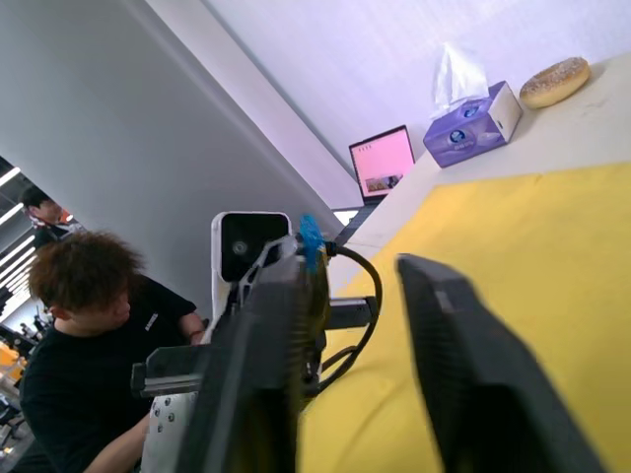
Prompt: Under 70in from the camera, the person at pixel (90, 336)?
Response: yep

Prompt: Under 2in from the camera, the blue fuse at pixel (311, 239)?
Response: nope

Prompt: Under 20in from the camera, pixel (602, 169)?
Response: yep

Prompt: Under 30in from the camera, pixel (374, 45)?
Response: nope

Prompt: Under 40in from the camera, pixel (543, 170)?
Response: yep

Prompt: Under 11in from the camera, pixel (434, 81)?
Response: nope

